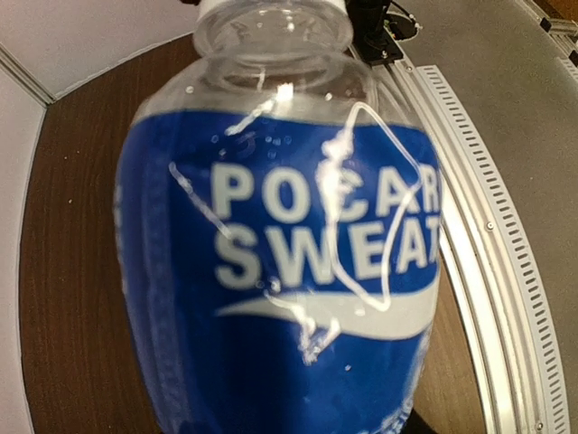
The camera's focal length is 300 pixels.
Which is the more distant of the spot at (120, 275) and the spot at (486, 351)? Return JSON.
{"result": "spot at (120, 275)"}

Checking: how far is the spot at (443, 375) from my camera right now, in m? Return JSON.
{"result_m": 0.29}

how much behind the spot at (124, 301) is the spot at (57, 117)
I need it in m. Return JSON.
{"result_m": 0.16}

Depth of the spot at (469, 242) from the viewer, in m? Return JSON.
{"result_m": 0.33}

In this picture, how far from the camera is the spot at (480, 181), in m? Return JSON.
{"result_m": 0.36}

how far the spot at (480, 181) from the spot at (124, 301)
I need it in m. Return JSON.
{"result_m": 0.51}

